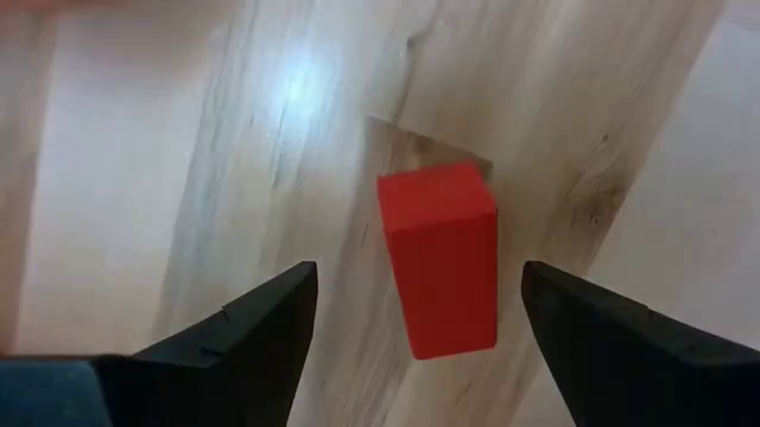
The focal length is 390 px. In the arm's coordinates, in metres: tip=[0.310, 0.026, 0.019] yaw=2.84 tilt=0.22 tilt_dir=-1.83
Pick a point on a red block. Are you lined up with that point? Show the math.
Red block: pixel (438, 261)
Going straight down, the gripper lands at: (419, 283)
Error right in the picture ≈ 0.004 m
Error up in the picture ≈ 0.010 m
Picture right, in the arm's axes = (cos(yaw), sin(yaw)) = (cos(2.84), sin(2.84)) = (-0.955, 0.297)
Picture up, in the arm's axes = (-sin(yaw), cos(yaw)) = (-0.297, -0.955)
Move = error right × picture right + error up × picture up = 0.004 × (-0.955, 0.297) + 0.010 × (-0.297, -0.955) = (-0.007, -0.008) m
Target = tip + move = (0.310, 0.026) + (-0.007, -0.008) = (0.303, 0.018) m
Distance to move = √((-0.007)² + (-0.008)²) = 0.011 m
Lined up (within 0.02 m)? 0.011 < 0.02, so yes
